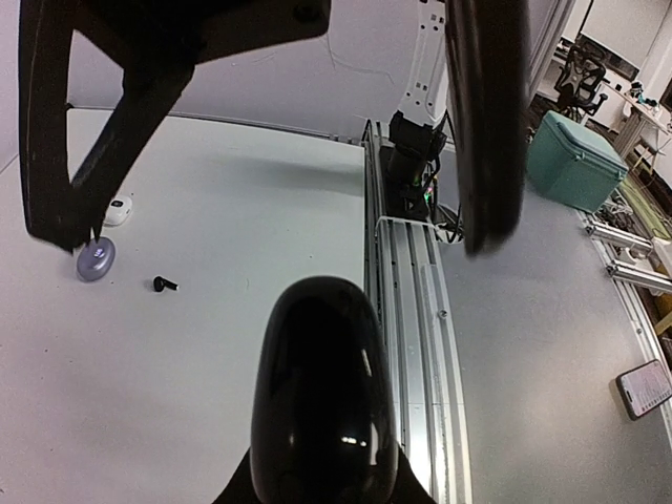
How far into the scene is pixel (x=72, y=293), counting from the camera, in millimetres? I'd estimate 373mm.
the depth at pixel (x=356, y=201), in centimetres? Depth: 58.8cm.
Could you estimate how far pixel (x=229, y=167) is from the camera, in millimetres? Close to 592mm.
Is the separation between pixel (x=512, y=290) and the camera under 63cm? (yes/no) Yes
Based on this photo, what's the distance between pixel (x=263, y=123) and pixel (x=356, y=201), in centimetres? They're about 31.7cm apart.
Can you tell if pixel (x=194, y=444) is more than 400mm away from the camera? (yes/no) No
